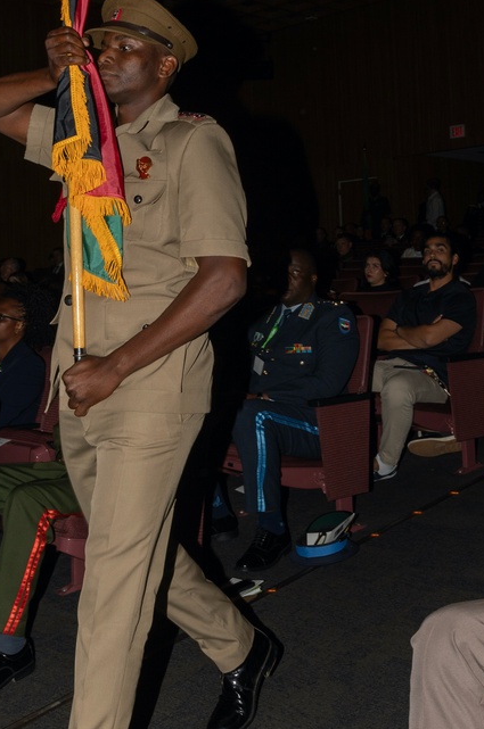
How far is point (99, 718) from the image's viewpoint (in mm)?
1812

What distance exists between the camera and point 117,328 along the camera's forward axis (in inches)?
76.5

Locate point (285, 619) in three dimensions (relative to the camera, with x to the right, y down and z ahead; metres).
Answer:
(0.12, 0.76, 3.11)

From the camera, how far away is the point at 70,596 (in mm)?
3435

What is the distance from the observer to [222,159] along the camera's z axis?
1942mm

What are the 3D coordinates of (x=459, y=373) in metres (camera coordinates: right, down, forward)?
(0.94, 0.03, 4.40)

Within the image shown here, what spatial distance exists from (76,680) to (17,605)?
98 centimetres

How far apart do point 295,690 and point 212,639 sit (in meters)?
0.37

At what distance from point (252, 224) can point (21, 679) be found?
11.4 meters

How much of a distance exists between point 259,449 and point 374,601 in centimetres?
73

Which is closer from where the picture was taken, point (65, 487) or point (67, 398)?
point (67, 398)

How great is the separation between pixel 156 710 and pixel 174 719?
0.07m

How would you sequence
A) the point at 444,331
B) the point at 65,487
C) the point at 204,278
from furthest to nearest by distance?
the point at 444,331, the point at 65,487, the point at 204,278

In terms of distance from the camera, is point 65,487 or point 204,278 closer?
point 204,278

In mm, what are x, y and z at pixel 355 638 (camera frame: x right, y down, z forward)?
(318, 770, 2949)

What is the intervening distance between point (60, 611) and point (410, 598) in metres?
1.12

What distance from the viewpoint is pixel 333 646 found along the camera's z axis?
2.90 metres

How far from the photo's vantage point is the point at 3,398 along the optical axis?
13.9ft

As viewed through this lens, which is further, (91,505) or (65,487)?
(65,487)

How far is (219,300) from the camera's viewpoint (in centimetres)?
185

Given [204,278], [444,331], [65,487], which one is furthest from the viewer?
[444,331]

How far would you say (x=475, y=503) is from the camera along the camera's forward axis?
415 cm

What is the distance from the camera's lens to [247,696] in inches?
97.8
